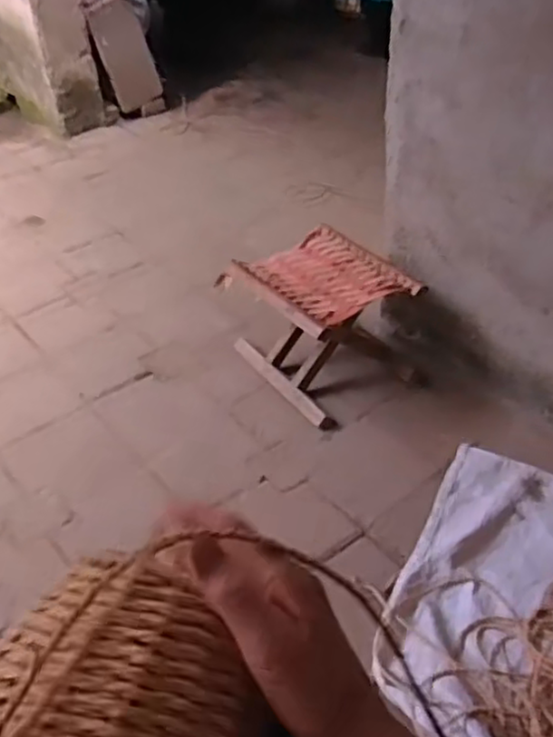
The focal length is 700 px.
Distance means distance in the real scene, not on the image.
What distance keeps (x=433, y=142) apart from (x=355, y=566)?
2.443 ft

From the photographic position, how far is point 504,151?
1165 millimetres

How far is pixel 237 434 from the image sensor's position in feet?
4.57

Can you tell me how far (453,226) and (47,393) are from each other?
90.9cm

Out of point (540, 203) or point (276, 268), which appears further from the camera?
point (276, 268)

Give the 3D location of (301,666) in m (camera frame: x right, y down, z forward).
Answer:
(0.011, 0.131, 0.308)

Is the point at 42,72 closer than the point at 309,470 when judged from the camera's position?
No

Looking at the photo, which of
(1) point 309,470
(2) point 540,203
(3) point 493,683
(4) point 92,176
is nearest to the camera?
(3) point 493,683

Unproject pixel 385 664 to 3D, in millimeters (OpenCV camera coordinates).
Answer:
(154, 416, 985)

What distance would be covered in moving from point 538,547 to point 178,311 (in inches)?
38.91

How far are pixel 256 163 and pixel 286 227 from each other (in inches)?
20.58

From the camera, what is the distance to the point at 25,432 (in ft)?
4.66

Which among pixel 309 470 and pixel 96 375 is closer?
pixel 309 470

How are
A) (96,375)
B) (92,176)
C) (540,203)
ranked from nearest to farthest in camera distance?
(540,203), (96,375), (92,176)

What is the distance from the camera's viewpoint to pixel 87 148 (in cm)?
266.3

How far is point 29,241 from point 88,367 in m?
0.73

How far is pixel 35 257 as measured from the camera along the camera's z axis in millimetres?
2041

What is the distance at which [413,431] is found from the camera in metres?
1.39

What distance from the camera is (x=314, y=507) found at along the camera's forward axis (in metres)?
1.26

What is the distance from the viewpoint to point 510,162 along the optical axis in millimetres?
1166

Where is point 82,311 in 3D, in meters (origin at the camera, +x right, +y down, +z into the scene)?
(-0.487, -0.144, 1.779)

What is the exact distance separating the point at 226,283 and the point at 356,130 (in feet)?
4.71

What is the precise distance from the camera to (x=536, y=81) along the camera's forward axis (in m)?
1.06
